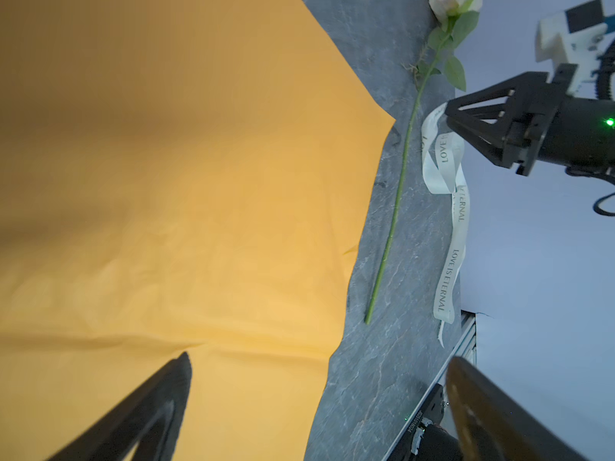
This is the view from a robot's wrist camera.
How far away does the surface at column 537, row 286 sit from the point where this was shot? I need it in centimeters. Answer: 51.9cm.
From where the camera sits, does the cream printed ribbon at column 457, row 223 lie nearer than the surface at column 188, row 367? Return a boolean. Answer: False
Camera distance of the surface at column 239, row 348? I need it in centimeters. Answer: 20.3cm.
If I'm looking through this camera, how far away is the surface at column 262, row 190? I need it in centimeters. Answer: 20.6cm.
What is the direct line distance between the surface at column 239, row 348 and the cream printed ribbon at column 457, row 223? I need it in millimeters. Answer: 443mm.
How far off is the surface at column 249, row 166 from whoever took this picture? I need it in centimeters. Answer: 19.9cm.
